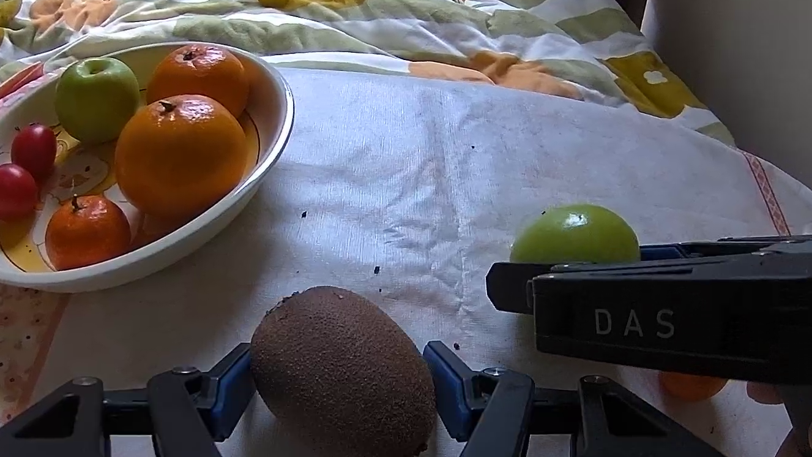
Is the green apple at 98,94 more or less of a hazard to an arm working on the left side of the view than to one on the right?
more
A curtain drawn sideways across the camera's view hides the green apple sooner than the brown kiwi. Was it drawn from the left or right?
left
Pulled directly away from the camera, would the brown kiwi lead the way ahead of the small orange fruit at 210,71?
no
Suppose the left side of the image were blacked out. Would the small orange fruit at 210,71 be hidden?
yes
